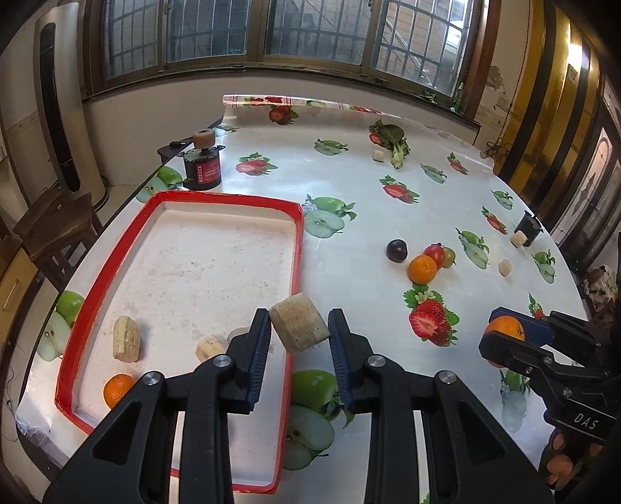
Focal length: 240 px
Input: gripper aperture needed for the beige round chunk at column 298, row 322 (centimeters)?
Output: 2.4 cm
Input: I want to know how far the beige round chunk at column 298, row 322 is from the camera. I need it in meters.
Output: 0.111 m
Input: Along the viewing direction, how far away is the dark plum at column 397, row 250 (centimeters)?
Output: 27.3 cm
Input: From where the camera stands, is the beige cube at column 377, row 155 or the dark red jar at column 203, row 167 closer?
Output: the dark red jar
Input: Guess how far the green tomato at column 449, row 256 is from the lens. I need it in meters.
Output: 0.275 m
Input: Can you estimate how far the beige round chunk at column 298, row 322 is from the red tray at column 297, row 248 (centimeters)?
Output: 14.6 cm
